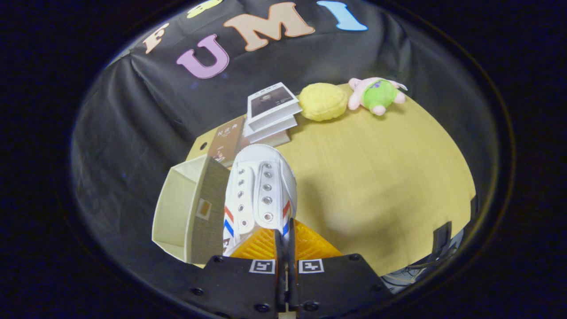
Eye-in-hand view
At what distance from the camera does the wooden table at pixel (376, 177) appear? Roughly is fine.
About 0.29 meters
distance camera pixel (362, 244)
Roughly is fine.
About 0.22 meters
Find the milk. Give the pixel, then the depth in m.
Can't see any milk
